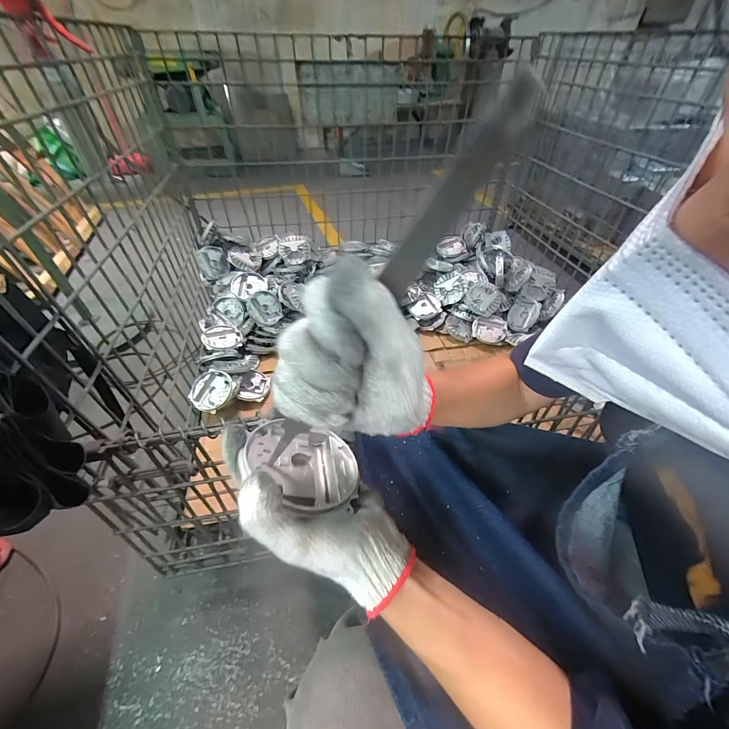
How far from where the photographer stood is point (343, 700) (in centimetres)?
24.7

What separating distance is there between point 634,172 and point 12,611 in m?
2.358

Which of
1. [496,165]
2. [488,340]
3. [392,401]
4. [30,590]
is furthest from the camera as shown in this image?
[496,165]

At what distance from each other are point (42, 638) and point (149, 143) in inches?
47.17

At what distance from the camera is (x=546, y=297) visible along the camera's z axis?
3.324 feet

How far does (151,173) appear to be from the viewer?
973mm

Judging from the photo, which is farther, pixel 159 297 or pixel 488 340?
pixel 488 340

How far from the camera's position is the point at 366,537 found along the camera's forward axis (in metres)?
0.257

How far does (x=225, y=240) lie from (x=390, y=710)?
4.175 ft

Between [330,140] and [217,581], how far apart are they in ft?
4.688

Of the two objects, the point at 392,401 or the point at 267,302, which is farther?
the point at 267,302

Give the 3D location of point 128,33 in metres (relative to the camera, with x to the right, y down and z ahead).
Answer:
(-0.660, -0.929, 0.912)

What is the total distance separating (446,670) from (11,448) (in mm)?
391

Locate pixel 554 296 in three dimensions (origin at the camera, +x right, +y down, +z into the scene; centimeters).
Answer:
(58.6, -21.0, 100.2)

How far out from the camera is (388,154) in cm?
116.6

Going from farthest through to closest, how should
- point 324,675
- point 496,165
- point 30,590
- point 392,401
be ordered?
point 496,165, point 30,590, point 324,675, point 392,401

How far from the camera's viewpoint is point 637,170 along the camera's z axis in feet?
4.415

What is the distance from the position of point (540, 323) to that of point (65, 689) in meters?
1.405

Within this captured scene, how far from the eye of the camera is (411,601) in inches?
10.10

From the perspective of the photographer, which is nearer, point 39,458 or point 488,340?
point 39,458

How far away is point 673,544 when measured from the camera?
32.6cm

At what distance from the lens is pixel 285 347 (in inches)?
7.52

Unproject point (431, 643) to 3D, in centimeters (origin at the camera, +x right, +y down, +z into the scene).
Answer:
(5.1, 21.5, 25.0)
